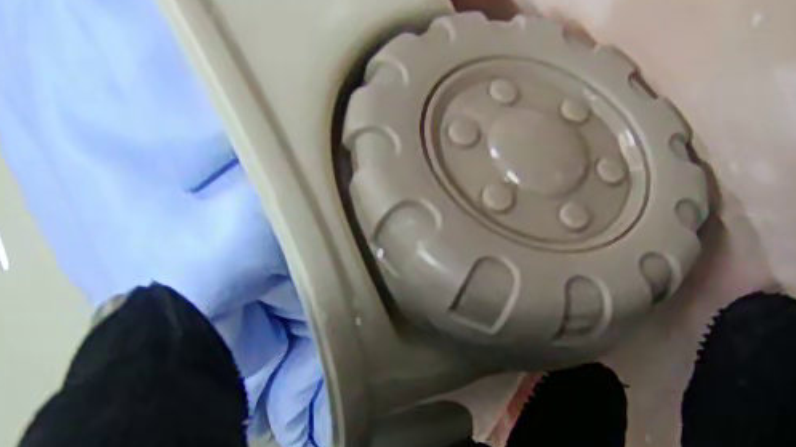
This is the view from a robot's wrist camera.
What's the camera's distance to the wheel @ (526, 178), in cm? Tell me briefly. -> The wheel @ (526, 178) sits 12.5 centimeters from the camera.
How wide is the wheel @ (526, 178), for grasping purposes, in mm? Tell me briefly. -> Width-wise, the wheel @ (526, 178) comes in at 55 millimeters.
